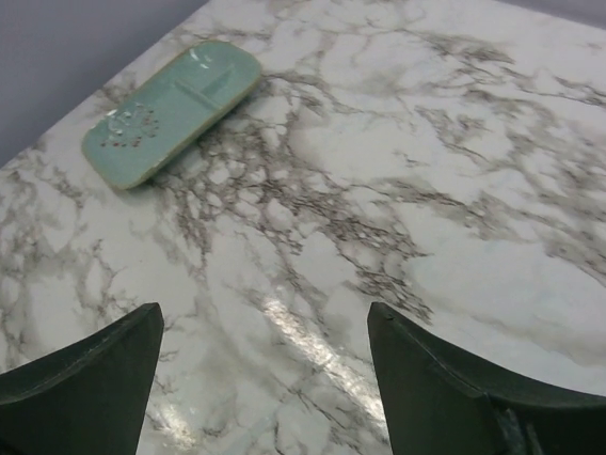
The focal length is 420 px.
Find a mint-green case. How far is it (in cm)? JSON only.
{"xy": [195, 90], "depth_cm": 50.0}
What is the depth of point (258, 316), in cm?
35.0
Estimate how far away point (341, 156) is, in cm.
40.5
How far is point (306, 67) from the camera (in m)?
0.48
